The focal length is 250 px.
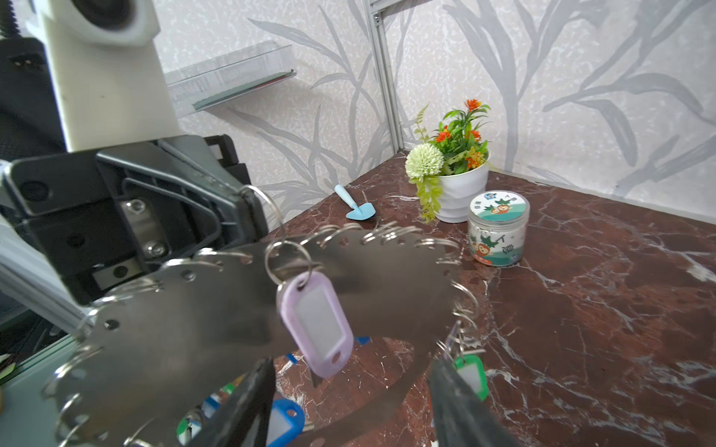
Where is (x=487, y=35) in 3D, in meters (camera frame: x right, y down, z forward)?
(0.290, -0.370, 0.523)

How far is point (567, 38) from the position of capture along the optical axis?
1.400ft

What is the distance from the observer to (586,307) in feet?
1.072

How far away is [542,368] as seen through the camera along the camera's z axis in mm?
294

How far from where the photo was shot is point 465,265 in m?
0.434

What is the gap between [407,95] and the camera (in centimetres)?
78.6

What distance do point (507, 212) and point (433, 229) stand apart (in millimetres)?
164

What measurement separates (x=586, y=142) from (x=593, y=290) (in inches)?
11.32

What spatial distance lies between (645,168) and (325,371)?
24.32 inches

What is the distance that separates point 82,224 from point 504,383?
0.393 metres

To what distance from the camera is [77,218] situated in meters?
0.112

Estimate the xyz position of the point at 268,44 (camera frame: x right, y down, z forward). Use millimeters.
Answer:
(-195, -412, 611)

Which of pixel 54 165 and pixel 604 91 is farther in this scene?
pixel 604 91

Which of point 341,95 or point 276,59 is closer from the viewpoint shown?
point 276,59

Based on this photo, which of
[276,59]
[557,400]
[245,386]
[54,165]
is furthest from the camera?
[276,59]

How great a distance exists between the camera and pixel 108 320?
8.0 centimetres

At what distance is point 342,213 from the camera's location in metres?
0.679

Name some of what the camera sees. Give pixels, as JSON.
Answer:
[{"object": "keyring", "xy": [317, 326]}]
